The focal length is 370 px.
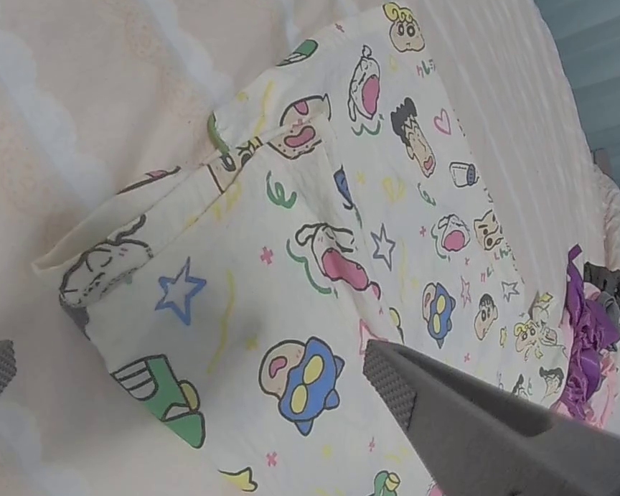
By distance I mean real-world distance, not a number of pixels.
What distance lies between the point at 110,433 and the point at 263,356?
71mm

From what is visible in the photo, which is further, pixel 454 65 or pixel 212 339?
pixel 454 65

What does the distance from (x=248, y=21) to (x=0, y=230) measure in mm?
159

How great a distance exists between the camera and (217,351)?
15.1 cm

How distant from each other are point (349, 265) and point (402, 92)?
0.148 meters

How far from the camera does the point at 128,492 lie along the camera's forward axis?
128mm

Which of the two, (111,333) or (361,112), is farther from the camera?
(361,112)

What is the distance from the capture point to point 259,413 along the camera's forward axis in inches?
6.60

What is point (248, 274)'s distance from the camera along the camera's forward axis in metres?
0.162

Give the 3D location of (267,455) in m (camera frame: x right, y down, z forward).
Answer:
(-0.015, 0.099, 0.172)

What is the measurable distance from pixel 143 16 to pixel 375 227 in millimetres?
177

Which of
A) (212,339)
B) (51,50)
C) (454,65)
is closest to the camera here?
(51,50)

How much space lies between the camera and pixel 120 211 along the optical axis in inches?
4.71

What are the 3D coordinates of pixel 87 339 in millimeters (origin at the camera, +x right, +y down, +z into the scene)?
(-74, 35, 114)

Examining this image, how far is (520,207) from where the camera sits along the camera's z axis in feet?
1.552

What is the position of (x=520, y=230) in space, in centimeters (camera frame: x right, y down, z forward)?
(26.5, -1.3, 46.6)

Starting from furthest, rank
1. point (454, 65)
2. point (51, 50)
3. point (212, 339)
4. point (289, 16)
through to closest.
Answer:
1. point (454, 65)
2. point (289, 16)
3. point (212, 339)
4. point (51, 50)

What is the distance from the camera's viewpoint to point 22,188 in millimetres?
100

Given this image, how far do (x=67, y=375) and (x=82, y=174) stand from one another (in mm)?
74

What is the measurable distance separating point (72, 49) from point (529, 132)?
0.638 m

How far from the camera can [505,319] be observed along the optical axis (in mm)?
398

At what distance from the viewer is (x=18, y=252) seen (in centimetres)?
10.0

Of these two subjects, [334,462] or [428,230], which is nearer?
[334,462]
